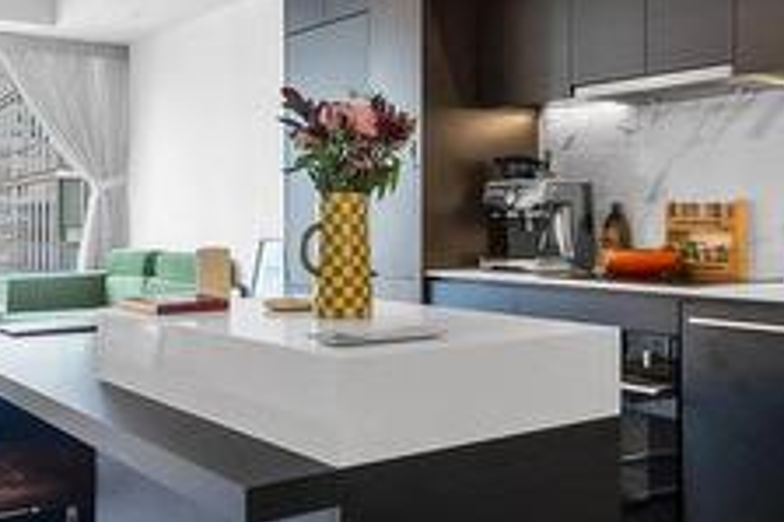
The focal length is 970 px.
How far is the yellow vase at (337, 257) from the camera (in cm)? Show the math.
Opposite edges: (339, 191), (342, 322)
True size: about 24.8 cm
Size in pixels = sqrt((342 - 339)^2 + (322 - 191)^2) = 131 px
Distance from the camera = focal length * true size / size in pixels = 970 * 24.8 / 131 = 183.6 cm
